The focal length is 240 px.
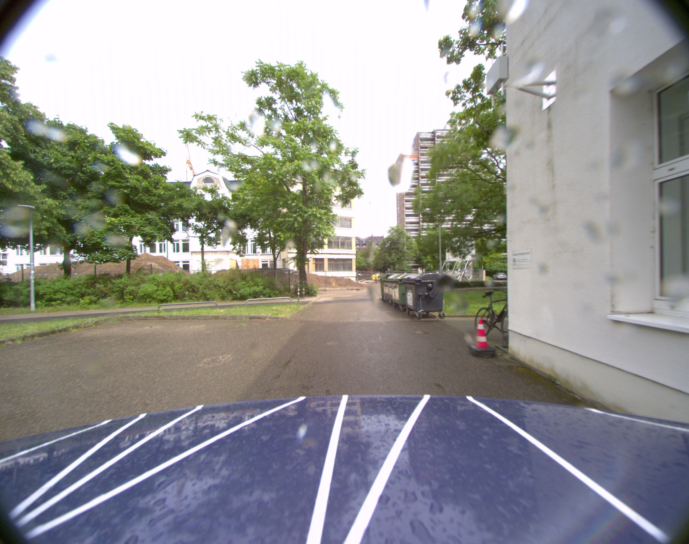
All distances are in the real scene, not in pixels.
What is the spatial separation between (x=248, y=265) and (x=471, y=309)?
4427 centimetres

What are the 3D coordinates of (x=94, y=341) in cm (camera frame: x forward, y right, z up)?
(616, -639, -169)

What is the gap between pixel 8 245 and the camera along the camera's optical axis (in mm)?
13441

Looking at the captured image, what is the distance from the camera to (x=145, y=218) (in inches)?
529

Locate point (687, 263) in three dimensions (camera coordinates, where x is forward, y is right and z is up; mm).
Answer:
(2506, 3535, 112)

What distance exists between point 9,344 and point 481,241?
990 inches

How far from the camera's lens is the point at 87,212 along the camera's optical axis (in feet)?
42.8

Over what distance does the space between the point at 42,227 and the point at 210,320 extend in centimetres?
1116

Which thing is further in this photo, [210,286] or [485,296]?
[485,296]

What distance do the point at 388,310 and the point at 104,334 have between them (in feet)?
32.4

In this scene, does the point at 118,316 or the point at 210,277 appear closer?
the point at 118,316

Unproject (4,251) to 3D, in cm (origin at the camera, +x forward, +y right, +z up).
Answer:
(1337, -1885, 129)

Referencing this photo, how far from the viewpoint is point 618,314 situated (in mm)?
2342

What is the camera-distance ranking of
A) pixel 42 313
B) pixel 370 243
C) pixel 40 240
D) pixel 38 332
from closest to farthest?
pixel 38 332 < pixel 42 313 < pixel 40 240 < pixel 370 243

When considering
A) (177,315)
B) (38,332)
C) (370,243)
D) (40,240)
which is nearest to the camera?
(38,332)

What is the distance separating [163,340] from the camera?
242 inches

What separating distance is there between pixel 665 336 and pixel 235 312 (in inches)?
397

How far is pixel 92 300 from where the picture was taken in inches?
477

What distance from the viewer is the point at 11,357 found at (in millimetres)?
5072

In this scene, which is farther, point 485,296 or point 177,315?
point 485,296

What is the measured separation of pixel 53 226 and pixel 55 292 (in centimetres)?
324

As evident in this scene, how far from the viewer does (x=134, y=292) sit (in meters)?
12.5

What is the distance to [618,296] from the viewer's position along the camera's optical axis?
2357 millimetres
